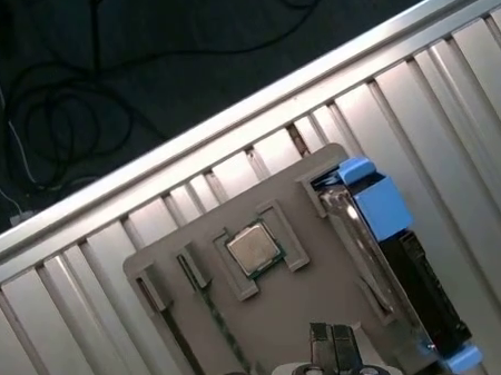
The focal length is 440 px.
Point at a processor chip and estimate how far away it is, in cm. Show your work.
Location: (253, 247)
Edge pixels: (242, 231), (267, 267)
Size in pixels = sqrt((267 - 242)^2 + (267 - 231)^2) = 44 px
True size ≈ 3.5 cm
Distance from the camera = focal length * true size / size in pixels = 440 * 3.5 / 44 = 35.0 cm
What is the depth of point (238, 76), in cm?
118.4
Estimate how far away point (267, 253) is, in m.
0.35
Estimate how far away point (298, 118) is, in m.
0.38
